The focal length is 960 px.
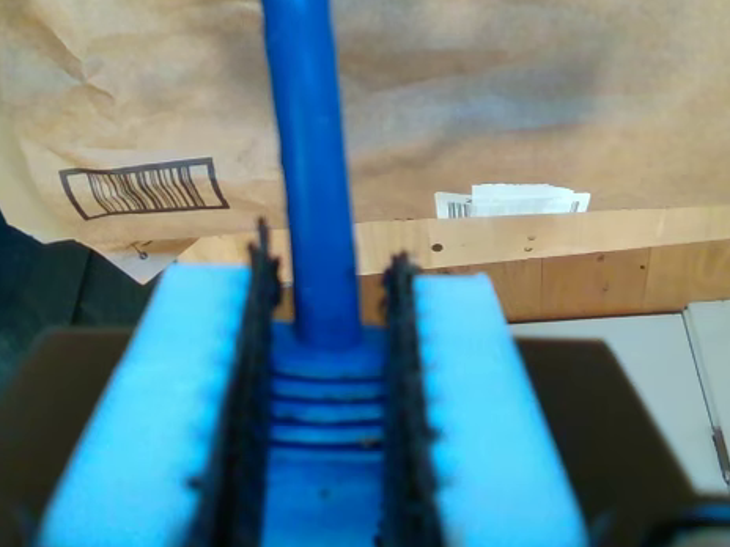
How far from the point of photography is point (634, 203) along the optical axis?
47.4 centimetres

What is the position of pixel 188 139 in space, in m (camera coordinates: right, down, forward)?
(-0.077, -0.058, 0.417)

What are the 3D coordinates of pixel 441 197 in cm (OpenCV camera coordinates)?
(3.7, -3.7, 46.9)

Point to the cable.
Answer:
(309,112)

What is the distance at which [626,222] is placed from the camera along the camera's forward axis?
2.017 ft

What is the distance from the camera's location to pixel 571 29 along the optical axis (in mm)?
408

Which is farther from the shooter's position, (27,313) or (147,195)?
(27,313)

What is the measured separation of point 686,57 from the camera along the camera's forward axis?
1.367ft

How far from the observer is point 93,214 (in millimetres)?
449

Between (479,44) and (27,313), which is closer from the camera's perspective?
(479,44)

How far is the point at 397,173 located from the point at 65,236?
164 mm

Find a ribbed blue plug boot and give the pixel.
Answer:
(326, 395)

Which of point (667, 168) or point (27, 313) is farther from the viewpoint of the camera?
point (27, 313)

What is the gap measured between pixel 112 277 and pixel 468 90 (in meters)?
0.603

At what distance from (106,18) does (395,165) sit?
0.471ft

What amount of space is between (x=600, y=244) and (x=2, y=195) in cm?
37.3

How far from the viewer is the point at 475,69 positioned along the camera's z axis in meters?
0.419

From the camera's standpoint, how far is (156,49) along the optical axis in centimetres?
39.2

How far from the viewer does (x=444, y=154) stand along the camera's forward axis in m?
0.447
